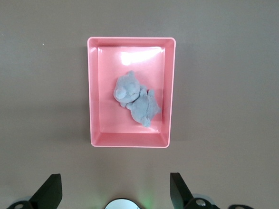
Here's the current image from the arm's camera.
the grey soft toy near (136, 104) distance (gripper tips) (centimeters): 43
